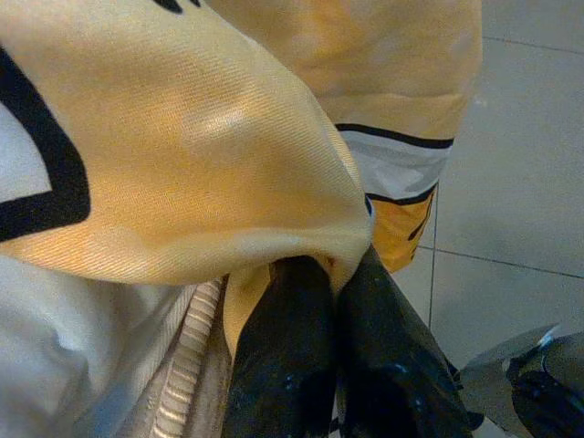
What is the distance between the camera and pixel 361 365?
0.060m

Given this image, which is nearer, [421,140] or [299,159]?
[299,159]

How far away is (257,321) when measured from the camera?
63 millimetres

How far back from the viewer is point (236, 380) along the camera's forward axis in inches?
2.39

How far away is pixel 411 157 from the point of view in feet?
0.665

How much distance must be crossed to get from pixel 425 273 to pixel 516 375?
1.073 ft

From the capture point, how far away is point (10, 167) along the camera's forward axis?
56 mm

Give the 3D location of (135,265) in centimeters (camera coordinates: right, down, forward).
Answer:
(-2.6, 0.7, 6.0)

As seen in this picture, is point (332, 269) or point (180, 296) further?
point (180, 296)

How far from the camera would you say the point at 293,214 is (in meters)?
0.070

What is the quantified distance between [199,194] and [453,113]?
16.6 centimetres

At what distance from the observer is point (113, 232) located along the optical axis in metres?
0.060

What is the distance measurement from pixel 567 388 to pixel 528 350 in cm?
5.6

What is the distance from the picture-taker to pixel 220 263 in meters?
0.064

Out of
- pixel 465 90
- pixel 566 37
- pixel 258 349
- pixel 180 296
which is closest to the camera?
pixel 258 349

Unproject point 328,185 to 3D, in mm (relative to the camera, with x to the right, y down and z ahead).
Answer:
(6, -6, 69)

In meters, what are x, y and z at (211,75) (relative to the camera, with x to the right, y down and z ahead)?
(-0.013, -0.023, 0.058)

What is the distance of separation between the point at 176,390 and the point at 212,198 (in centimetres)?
8.3

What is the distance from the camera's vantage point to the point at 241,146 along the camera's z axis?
62 mm

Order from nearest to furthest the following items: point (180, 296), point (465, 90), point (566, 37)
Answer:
point (180, 296)
point (465, 90)
point (566, 37)

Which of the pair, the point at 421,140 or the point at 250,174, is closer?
the point at 250,174

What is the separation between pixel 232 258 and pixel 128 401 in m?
0.084
